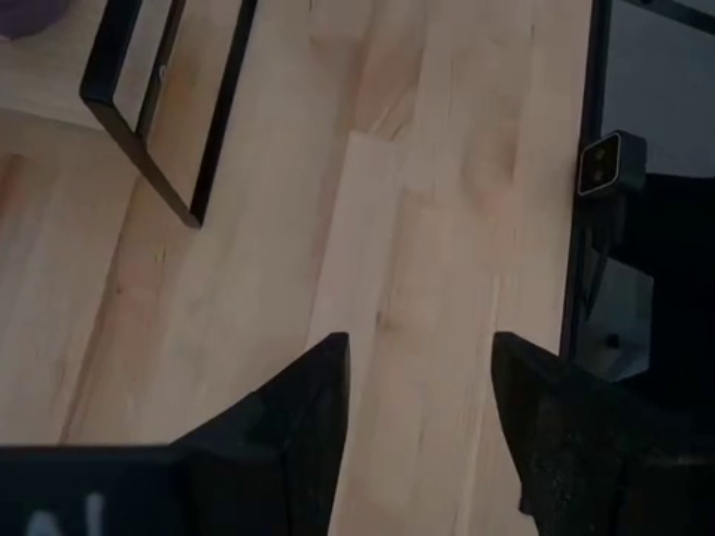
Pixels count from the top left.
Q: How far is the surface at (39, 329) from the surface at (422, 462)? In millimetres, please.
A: about 273 mm
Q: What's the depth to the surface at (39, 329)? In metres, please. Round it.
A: about 0.32 m
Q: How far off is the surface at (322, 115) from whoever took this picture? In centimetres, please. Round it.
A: about 38 cm
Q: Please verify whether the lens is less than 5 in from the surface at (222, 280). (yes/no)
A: no
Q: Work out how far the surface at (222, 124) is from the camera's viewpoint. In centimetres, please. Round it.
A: about 36 cm
